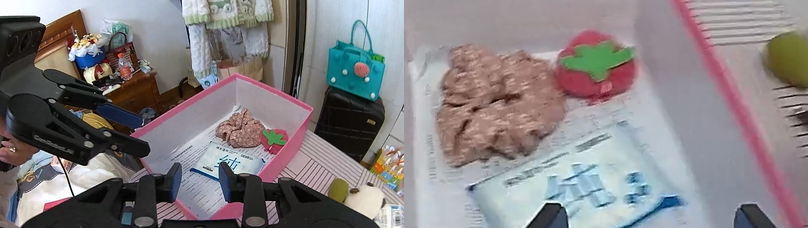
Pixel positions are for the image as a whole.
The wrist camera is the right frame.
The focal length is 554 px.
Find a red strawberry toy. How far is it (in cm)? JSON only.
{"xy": [597, 74], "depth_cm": 42.4}
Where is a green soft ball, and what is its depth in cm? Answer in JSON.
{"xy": [795, 59], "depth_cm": 47.2}
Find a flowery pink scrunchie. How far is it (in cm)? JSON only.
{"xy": [496, 109], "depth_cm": 37.9}
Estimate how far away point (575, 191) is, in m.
0.37
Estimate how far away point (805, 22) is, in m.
0.56
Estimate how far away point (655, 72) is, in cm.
44.4
